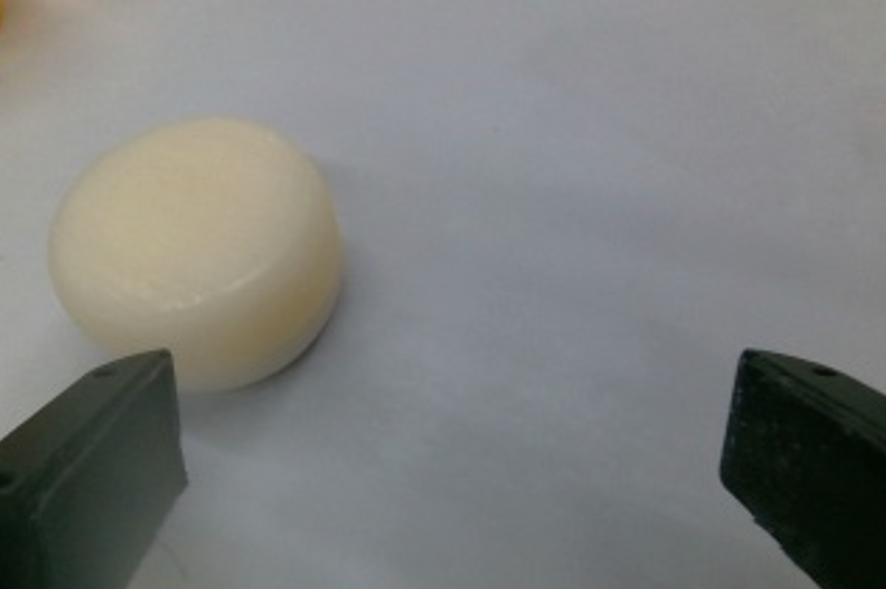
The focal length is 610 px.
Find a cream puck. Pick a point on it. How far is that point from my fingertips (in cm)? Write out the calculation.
Where the fingertips would meet: pixel (442, 371), depth ≈ 11.2 cm
Cream puck: pixel (197, 267), depth ≈ 13.0 cm
Ahead = object depth − fingertip depth = 13.0 − 11.2 = 1.8 cm
Right of the fingertips ≈ -5.1 cm
Down from the fingertips ≈ -2.1 cm
Total distance = √(ahead² + right² + down²) = √(1.8² + (-5.1)² + (-2.1)²) = 5.8 cm
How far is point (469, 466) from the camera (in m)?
0.142
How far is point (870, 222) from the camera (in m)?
0.161
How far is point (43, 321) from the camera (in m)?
0.172
